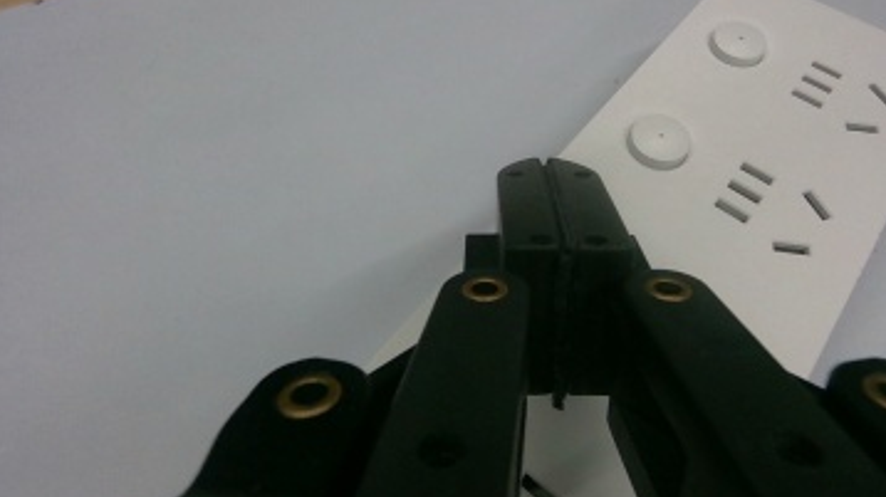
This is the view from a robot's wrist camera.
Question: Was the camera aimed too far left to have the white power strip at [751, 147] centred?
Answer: yes

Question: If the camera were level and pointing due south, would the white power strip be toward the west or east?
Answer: west

